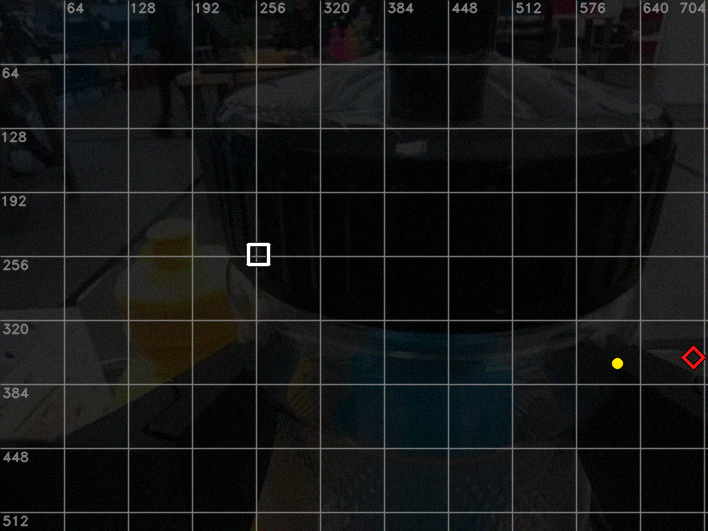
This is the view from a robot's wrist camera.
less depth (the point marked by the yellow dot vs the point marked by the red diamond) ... the point marked by the yellow dot
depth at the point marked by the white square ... 2.6 inches
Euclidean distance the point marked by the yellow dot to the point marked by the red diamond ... 78.8 inches
